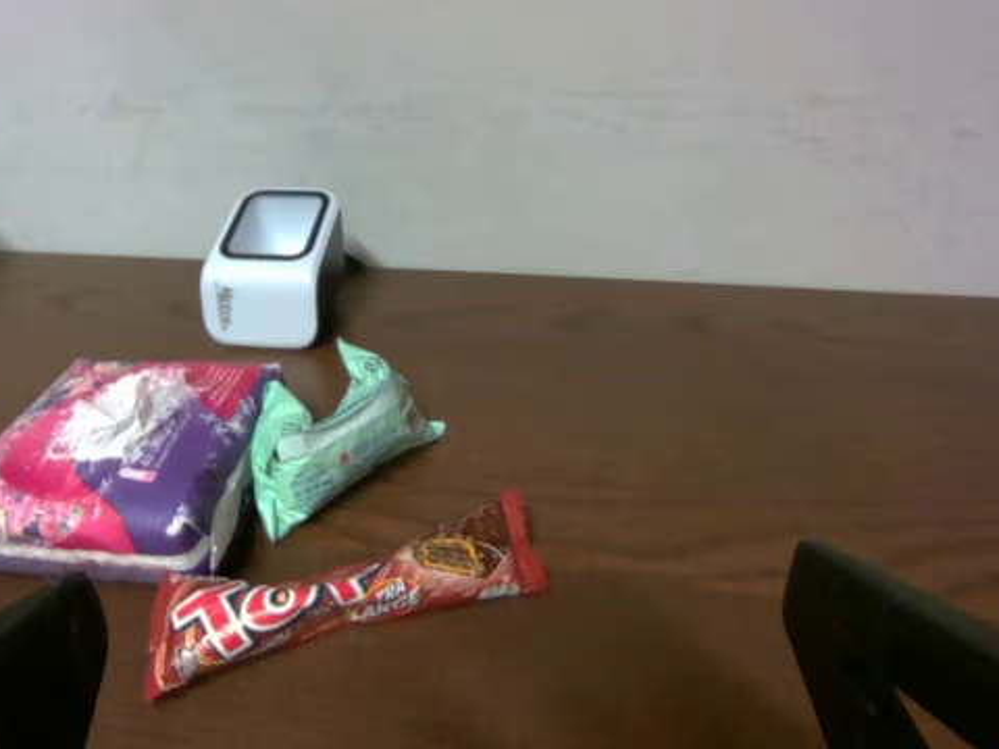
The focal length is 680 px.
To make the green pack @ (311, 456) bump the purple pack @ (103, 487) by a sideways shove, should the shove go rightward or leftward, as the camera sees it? Leftward
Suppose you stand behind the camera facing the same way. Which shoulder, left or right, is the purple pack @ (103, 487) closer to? Left
